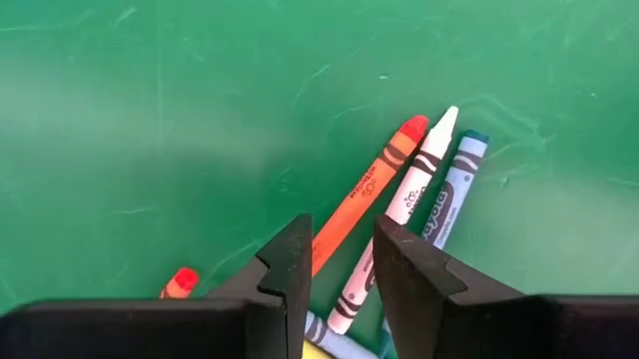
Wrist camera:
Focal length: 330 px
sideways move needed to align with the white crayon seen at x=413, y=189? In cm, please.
2.4 cm to the right.
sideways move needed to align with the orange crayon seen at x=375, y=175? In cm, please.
1.0 cm to the right.
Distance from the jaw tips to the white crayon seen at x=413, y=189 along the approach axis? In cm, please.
1.0 cm.
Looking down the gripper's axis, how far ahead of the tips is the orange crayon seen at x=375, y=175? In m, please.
0.013 m.
